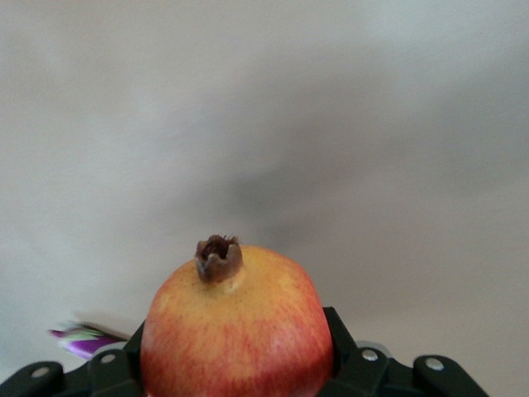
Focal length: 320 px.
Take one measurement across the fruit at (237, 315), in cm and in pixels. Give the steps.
Actual size ≈ 6.7 cm
Opposite edges: (147, 315), (324, 315)
Apparent size = 324 - 147 = 177 px
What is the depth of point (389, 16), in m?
0.22
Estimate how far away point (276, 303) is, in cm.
11.1
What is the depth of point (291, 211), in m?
0.30
